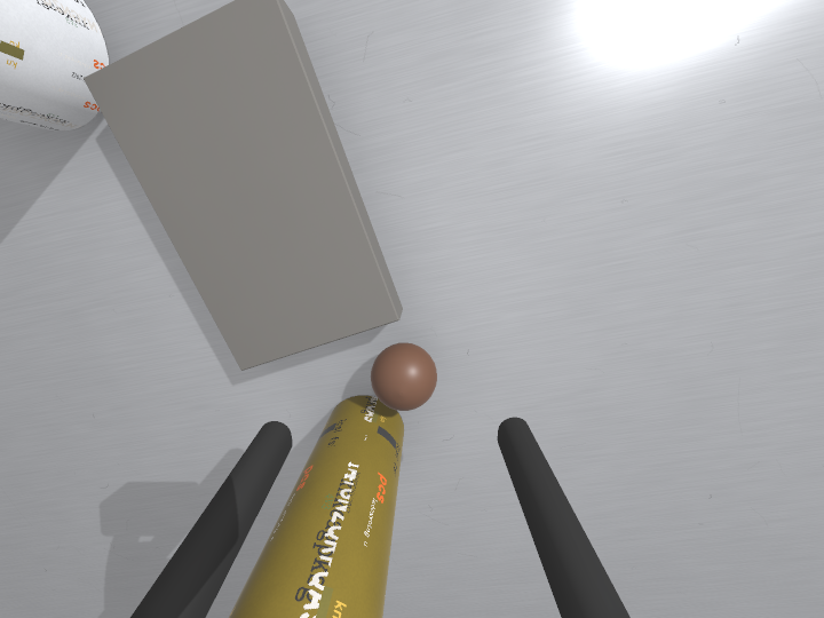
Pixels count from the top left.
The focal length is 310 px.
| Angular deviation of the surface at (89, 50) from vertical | 0 deg |
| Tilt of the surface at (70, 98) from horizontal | 90 deg |
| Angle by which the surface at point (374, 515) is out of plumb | 0 deg |
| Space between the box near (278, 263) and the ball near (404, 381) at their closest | 1.5 centimetres |
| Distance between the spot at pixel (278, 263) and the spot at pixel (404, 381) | 9.2 centimetres |
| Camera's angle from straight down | 16 deg |
